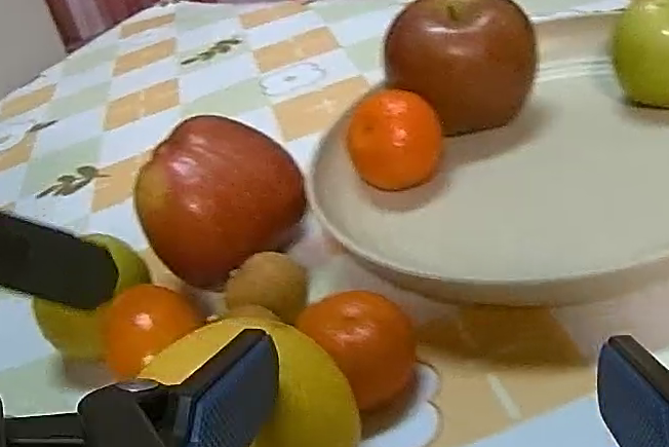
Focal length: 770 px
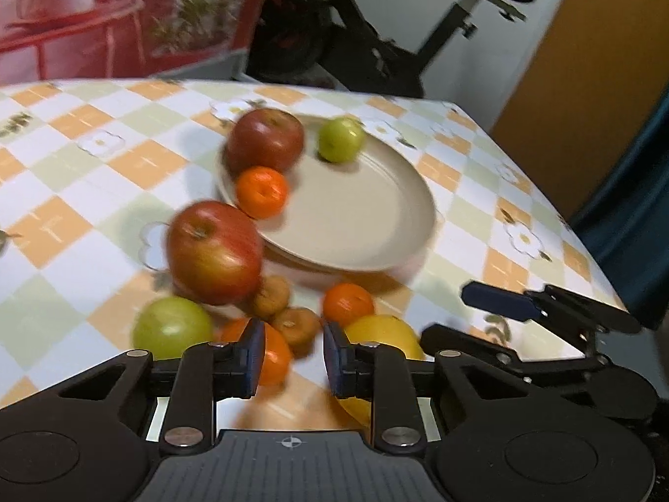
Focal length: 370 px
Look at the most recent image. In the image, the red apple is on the left.
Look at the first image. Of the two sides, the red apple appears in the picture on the left.
